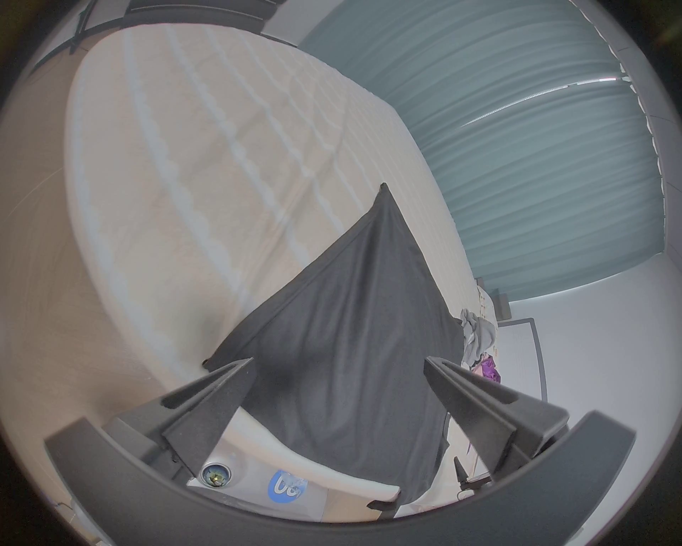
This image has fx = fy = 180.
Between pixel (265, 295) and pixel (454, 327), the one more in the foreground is pixel (265, 295).
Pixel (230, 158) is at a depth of 15.0 cm.
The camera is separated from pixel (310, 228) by 20.7 cm.
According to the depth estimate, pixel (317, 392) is 15.5 cm from the camera.
